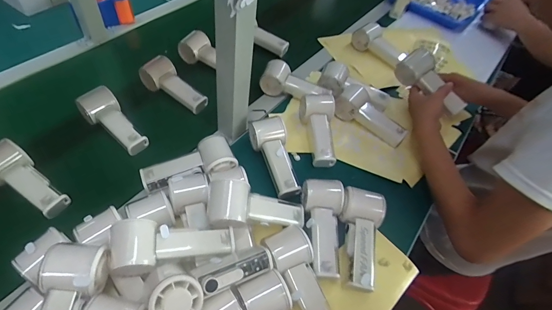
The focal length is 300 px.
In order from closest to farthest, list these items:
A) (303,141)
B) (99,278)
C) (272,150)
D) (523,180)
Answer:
(99,278) < (523,180) < (272,150) < (303,141)

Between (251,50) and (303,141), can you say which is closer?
(251,50)

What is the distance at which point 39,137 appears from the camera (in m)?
0.69

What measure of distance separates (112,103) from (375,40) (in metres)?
0.64

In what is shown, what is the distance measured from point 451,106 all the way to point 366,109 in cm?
18.6

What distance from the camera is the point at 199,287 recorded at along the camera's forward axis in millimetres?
321

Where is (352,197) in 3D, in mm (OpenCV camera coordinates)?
(117, 67, 475)

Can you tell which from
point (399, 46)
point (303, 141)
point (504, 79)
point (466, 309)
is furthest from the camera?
point (504, 79)

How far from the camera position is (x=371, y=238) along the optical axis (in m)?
0.46

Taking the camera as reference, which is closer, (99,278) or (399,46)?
(99,278)

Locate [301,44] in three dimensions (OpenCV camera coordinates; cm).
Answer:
(11.2, -49.7, 139.2)

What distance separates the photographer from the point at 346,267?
44.2cm

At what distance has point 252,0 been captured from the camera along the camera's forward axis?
379 millimetres

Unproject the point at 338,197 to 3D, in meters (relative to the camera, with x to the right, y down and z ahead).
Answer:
(0.096, 0.067, 0.472)

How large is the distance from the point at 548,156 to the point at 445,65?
0.51 meters

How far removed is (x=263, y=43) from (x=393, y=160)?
16.21 inches

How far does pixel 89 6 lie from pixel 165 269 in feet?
2.03

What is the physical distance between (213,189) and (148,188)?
0.426 ft

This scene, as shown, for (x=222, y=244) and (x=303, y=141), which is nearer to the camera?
(x=222, y=244)

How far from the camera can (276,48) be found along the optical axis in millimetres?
752

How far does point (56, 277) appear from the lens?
301mm

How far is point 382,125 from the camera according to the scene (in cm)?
62.0

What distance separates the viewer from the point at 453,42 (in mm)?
1092
